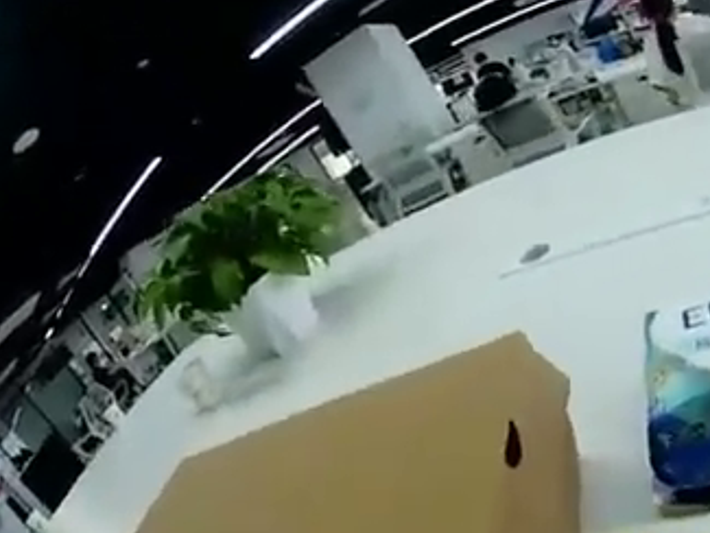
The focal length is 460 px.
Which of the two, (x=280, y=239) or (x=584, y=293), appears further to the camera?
(x=280, y=239)

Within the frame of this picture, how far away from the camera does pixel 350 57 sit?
5.373 m

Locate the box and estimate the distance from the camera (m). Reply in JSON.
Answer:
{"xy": [385, 505], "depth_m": 0.134}

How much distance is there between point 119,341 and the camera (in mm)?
5511

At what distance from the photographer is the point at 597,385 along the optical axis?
26.2cm

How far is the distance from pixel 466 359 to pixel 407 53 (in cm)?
604.4

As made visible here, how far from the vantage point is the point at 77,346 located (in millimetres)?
5588

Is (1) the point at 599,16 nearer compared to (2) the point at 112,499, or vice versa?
(2) the point at 112,499

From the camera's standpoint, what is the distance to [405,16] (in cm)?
553.4

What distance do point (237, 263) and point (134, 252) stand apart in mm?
6261

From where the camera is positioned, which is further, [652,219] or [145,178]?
[145,178]

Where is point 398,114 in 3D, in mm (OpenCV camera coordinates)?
(445, -1862, 5403)

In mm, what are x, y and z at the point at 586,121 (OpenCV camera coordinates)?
(1312, -958, 2465)

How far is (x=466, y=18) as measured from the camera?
575.4cm

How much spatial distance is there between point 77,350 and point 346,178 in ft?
14.029

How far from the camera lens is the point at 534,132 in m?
2.380

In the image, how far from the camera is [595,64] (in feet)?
15.170

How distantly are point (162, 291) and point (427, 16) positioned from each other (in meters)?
6.192
